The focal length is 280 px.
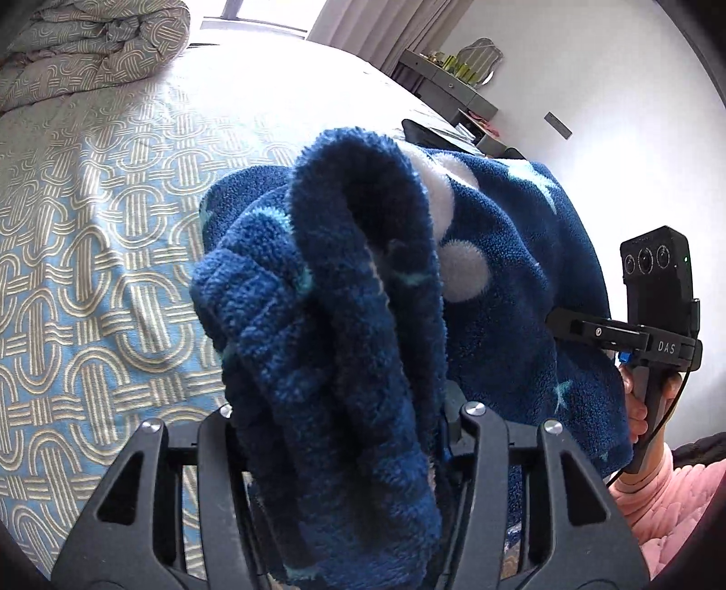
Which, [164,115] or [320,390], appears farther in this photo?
[164,115]

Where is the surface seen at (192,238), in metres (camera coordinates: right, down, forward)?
(-0.144, -0.045, 0.221)

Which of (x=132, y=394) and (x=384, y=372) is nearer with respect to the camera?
(x=384, y=372)

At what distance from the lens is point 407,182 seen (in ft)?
0.207

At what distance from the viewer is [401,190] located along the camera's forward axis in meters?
0.064

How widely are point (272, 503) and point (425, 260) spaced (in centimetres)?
7.9

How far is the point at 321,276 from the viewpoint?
61 mm

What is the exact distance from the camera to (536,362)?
128 millimetres

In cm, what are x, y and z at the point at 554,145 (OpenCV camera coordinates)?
(158.3, -111.7, 154.9)

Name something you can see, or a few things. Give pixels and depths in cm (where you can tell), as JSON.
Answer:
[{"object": "blue fleece pants", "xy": [363, 318], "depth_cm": 5.9}, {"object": "patterned bedspread", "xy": [91, 272]}, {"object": "pink sleeve", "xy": [667, 490]}]

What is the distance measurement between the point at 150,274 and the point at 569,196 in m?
2.413

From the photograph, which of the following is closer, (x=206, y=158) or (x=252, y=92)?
(x=206, y=158)

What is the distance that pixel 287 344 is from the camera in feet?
0.199

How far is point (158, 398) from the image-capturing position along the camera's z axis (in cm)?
14.0

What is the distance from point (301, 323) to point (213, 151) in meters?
0.333

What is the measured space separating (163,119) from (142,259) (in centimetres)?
26.4

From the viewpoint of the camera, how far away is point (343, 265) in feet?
0.196

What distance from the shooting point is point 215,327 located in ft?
0.211
